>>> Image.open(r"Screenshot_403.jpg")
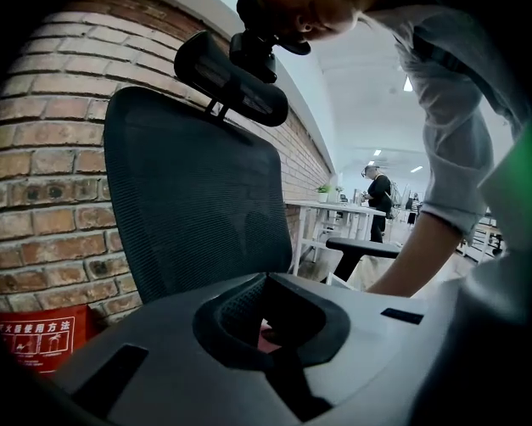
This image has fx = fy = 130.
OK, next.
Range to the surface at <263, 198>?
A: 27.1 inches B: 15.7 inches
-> B: 15.7 inches
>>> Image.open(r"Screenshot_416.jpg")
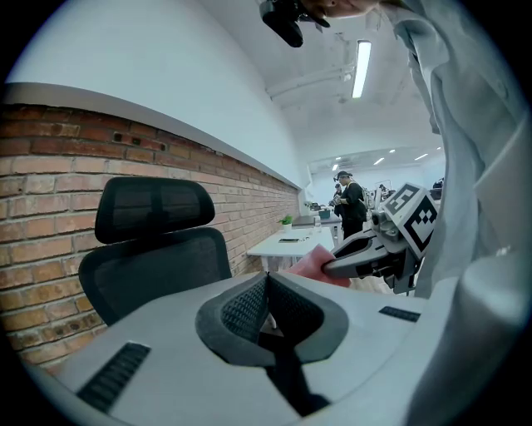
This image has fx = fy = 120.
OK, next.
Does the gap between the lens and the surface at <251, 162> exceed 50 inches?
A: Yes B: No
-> B: No
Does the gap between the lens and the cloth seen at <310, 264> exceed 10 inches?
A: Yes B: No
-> B: No
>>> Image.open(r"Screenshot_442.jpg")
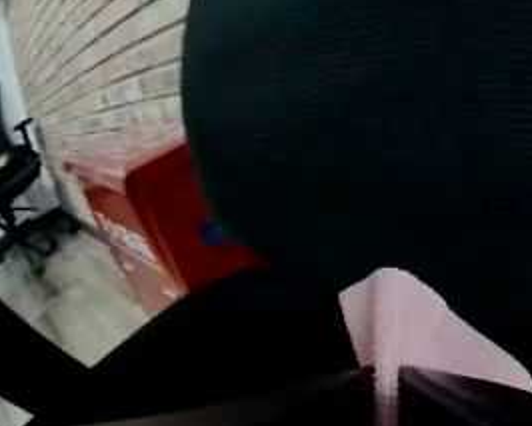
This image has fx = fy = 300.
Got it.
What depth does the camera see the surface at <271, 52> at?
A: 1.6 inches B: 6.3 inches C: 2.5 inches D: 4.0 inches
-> B: 6.3 inches
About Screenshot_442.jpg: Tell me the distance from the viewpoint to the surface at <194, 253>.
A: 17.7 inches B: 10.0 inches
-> A: 17.7 inches
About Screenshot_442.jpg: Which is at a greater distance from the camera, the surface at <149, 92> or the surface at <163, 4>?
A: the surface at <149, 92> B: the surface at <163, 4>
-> A: the surface at <149, 92>
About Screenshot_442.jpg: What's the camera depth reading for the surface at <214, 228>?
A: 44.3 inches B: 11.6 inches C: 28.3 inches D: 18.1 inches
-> D: 18.1 inches
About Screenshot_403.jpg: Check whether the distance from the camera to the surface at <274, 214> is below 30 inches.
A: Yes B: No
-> A: Yes
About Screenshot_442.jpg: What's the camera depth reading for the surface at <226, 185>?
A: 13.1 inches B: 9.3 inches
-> B: 9.3 inches
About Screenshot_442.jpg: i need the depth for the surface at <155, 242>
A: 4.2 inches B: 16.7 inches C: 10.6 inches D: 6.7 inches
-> B: 16.7 inches
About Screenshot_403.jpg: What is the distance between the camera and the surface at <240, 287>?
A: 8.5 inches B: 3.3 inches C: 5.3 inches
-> B: 3.3 inches
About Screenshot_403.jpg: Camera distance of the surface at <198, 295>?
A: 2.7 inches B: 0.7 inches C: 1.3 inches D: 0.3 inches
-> A: 2.7 inches
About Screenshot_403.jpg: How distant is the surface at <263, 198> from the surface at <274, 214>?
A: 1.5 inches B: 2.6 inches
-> B: 2.6 inches
